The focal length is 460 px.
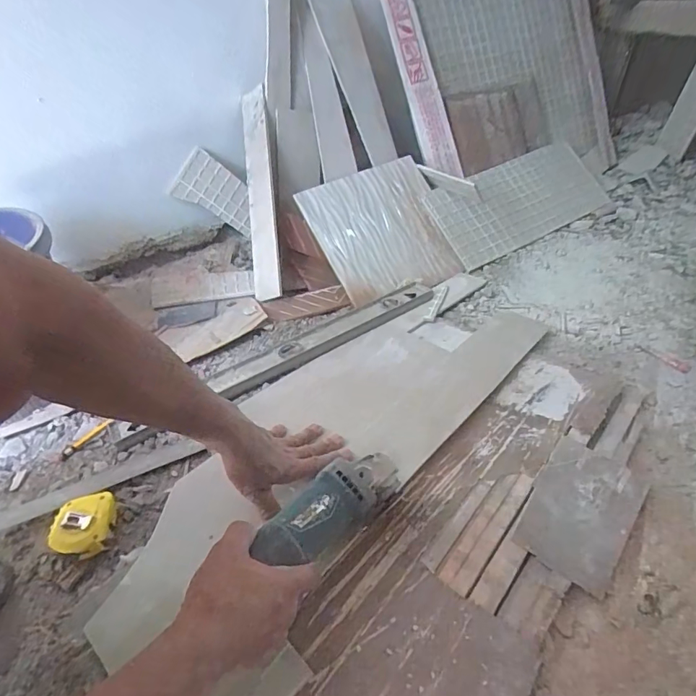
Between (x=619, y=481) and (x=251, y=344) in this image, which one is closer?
(x=619, y=481)

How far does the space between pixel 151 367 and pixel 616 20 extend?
1.783 meters

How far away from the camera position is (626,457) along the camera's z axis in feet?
1.963

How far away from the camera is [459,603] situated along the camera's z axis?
0.466 meters

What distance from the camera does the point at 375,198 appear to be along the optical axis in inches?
39.96

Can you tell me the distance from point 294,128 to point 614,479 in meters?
0.906

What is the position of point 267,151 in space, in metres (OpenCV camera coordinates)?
(-0.171, -0.418, 0.974)

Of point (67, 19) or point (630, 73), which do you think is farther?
point (630, 73)

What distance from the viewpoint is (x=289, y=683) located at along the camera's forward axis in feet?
1.376

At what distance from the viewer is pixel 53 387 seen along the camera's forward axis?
0.328 meters

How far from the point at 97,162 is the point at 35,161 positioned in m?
0.117

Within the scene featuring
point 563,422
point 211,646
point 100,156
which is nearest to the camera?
point 211,646

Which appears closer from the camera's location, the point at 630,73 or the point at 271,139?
the point at 271,139

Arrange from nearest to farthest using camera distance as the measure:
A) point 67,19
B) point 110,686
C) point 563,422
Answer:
point 110,686, point 563,422, point 67,19

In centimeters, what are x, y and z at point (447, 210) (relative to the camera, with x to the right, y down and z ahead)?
(22.7, -31.2, 104.1)

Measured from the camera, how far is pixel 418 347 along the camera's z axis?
0.801 metres

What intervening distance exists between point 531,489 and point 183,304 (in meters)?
0.775

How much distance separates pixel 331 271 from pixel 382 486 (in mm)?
576

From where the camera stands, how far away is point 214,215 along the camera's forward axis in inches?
43.04

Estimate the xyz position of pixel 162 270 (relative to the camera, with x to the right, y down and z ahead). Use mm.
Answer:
(-446, -186, 1100)

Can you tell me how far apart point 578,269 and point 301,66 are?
2.496 ft

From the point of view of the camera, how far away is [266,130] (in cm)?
99.0

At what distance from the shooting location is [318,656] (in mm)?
440
